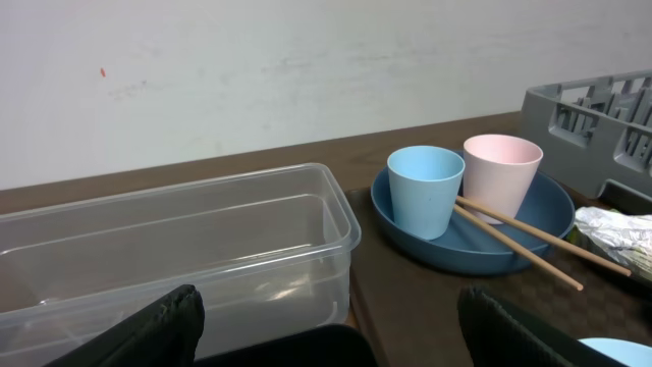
The estimated depth of pixel [275, 236] from the camera is 36.1 cm.
Between pixel [275, 219] and pixel [98, 55], the more distant from the lens is pixel [98, 55].
Pixel [552, 245] is at a depth of 27.8 cm.
From the viewpoint of this photo, pixel [125, 225] is 31.2 cm away.
